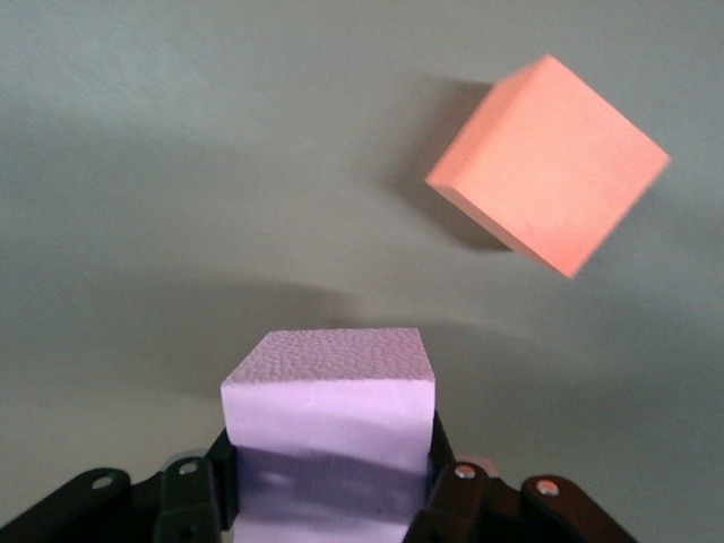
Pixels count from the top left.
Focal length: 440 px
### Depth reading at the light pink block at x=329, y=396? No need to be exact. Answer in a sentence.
The photo places the light pink block at x=329, y=396 at a depth of 12 cm.

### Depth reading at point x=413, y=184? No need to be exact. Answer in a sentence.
The photo places point x=413, y=184 at a depth of 22 cm.

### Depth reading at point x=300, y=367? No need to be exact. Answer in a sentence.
The photo places point x=300, y=367 at a depth of 13 cm.

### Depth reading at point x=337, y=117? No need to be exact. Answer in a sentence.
The photo places point x=337, y=117 at a depth of 21 cm.

